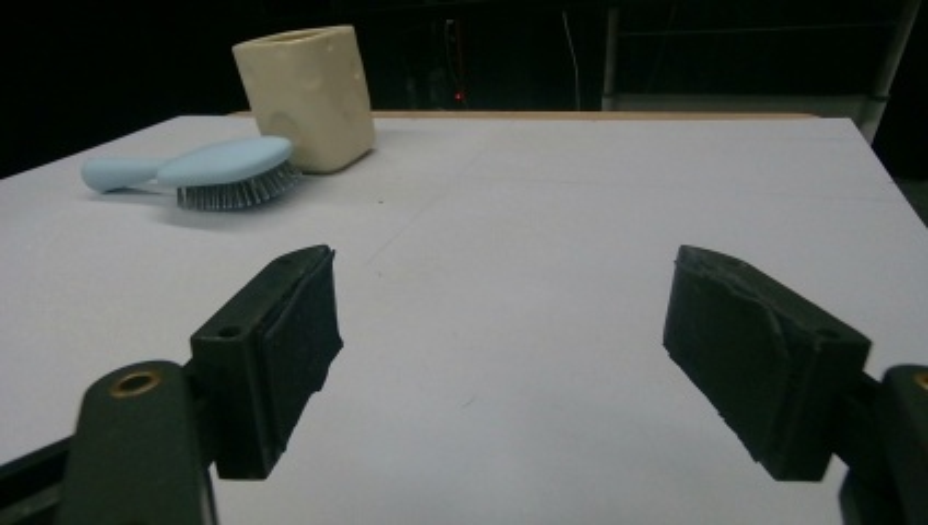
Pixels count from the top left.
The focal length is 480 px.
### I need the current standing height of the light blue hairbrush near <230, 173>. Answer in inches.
1.7

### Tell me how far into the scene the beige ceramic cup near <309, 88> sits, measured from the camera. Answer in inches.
14.5

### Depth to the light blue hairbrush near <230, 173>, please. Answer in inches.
13.1

